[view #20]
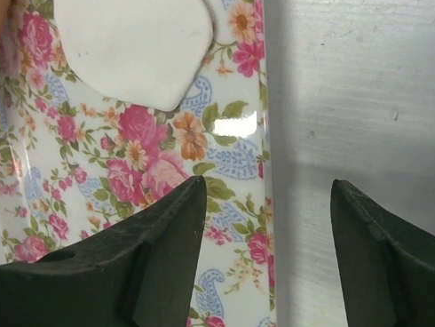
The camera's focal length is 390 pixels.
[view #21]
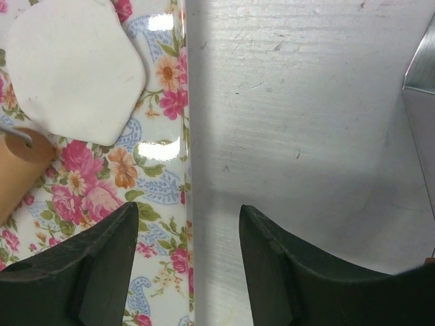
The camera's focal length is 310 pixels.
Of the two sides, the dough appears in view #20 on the left.
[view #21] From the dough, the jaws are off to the right as seen in the photo.
